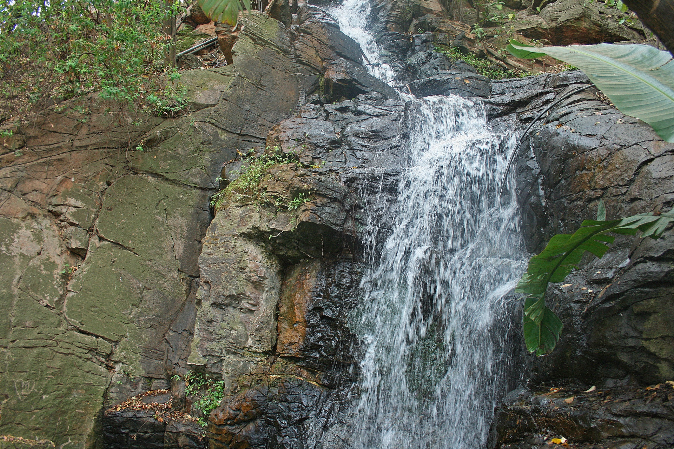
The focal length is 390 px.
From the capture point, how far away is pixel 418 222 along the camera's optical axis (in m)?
6.07

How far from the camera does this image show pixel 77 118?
20.5 feet

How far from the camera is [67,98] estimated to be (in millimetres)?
6246

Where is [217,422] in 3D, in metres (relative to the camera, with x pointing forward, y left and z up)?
(4.64, 1.41, -2.33)

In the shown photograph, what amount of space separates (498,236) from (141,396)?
567 centimetres

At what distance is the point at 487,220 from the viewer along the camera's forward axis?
19.9 ft

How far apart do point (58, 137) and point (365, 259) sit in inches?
201

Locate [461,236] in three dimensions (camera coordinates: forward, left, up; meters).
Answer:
(6.02, -1.91, -0.19)

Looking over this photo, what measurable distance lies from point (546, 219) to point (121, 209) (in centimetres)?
624

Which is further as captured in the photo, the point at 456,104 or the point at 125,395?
the point at 456,104

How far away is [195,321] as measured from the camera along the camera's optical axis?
6.08 meters

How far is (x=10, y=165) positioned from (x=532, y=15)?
12717mm

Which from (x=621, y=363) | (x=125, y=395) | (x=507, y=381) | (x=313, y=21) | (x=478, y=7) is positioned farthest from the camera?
(x=478, y=7)

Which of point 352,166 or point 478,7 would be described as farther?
point 478,7

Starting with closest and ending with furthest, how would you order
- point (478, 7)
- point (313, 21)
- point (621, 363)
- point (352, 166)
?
point (621, 363) → point (352, 166) → point (313, 21) → point (478, 7)

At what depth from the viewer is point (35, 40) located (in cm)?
567

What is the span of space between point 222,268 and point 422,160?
3.83 m

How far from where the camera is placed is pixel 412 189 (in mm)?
6289

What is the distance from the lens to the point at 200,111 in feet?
23.4

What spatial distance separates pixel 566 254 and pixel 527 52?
4.94 ft

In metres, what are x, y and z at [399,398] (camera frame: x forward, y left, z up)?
(5.00, -0.80, -2.21)

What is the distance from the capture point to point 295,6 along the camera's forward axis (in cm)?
1071

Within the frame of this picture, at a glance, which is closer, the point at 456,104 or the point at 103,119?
the point at 103,119
